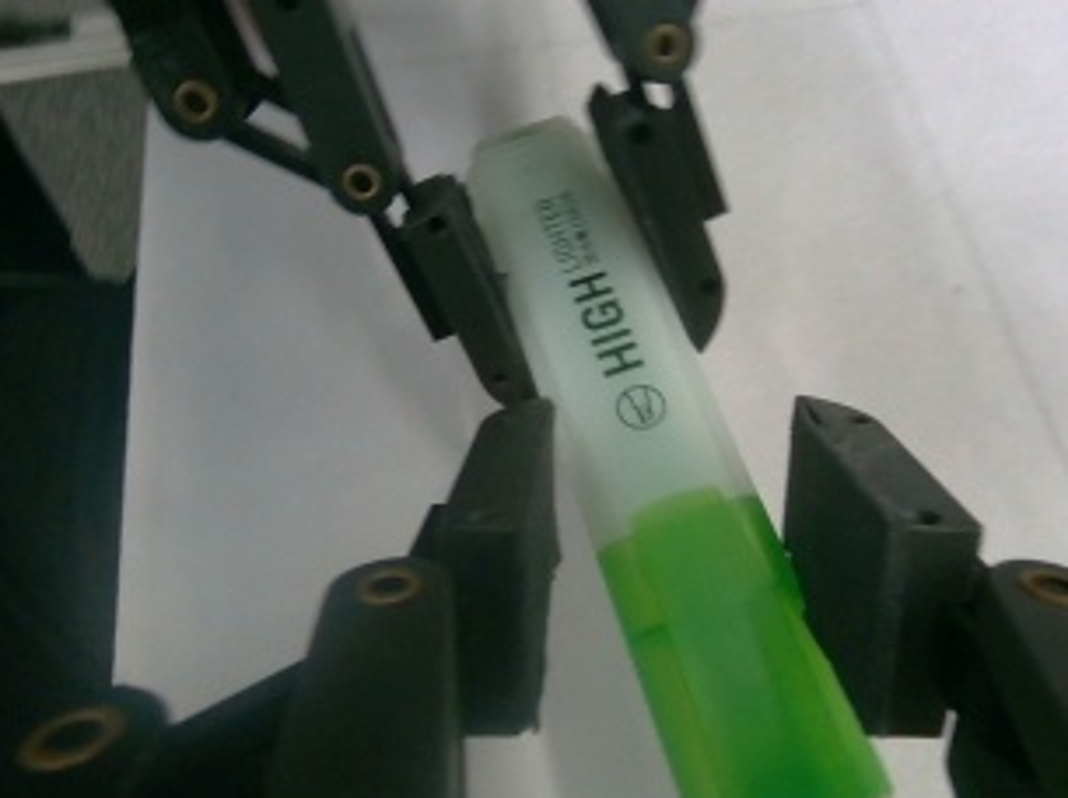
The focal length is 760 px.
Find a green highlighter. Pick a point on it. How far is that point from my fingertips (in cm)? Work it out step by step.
Where the fingertips would meet: pixel (664, 478), depth ≈ 11.2 cm
Green highlighter: pixel (772, 761), depth ≈ 7.7 cm
Ahead = object depth − fingertip depth = 7.7 − 11.2 = -3.5 cm
Right of the fingertips ≈ 0.8 cm
Down from the fingertips ≈ 2.6 cm
Total distance = √(ahead² + right² + down²) = √((-3.5)² + 0.8² + 2.6²) = 4.4 cm
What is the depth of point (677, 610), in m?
0.084
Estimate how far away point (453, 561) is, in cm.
7.2
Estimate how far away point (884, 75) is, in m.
0.204
